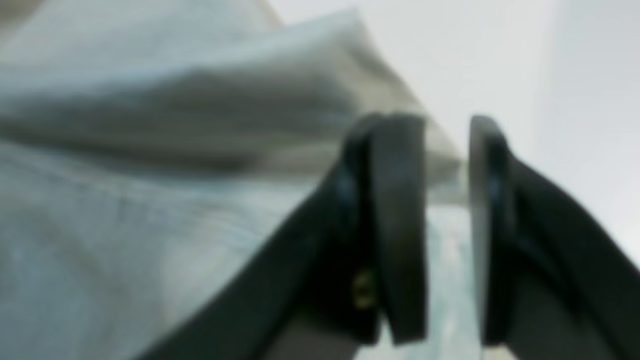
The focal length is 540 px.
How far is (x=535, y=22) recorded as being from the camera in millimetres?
193

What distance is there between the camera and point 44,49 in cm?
18.2

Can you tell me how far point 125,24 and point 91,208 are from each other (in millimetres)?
57

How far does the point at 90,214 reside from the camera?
185 mm

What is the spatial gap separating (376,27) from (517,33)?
5.3 centimetres

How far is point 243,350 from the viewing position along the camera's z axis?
0.066m

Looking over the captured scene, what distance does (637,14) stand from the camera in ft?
0.625

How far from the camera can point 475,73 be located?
0.638 feet

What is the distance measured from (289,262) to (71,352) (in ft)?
0.407

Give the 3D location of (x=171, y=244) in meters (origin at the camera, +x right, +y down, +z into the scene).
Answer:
(-0.044, 0.020, 0.183)

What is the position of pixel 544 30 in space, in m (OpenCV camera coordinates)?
(0.084, -0.057, 0.193)

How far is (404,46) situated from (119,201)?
107 mm

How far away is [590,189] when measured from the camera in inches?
7.58

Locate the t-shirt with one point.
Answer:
[58,136]

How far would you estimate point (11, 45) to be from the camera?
0.184 m
